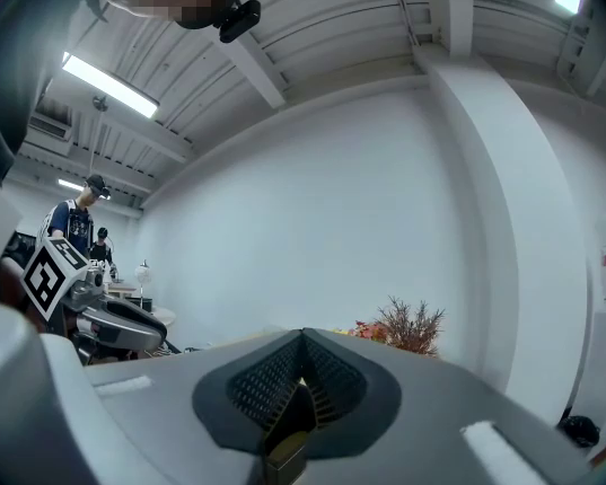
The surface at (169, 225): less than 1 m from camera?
No
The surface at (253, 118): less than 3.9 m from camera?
Yes
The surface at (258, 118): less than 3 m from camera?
Yes
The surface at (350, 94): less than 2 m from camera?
Yes
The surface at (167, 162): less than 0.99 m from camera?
No
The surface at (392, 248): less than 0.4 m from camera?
No
